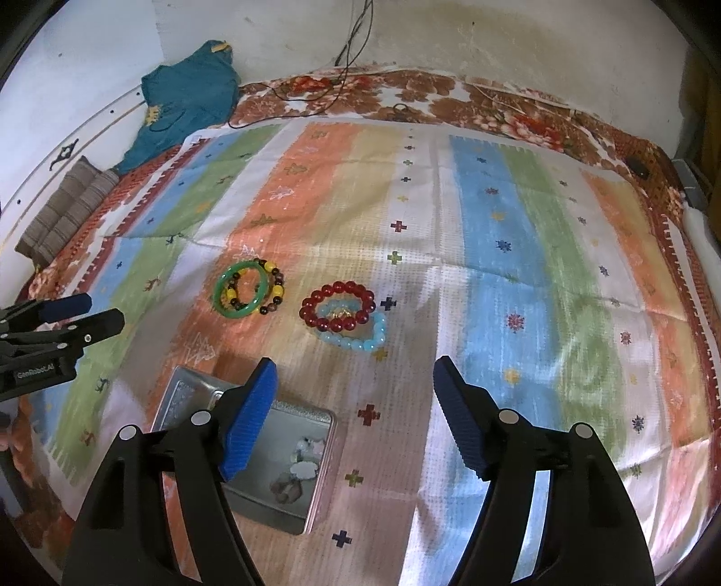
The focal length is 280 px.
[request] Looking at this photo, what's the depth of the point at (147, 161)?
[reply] 57.8 cm.
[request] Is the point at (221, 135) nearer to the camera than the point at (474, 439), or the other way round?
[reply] The point at (474, 439).
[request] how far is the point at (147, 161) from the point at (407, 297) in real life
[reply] 85.4 cm.
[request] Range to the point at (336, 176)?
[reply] 41.9 cm.
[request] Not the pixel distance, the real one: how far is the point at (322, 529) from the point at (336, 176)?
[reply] 45.9 cm.
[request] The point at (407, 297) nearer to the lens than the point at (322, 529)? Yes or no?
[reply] No.
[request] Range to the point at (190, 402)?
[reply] 19.6 cm.
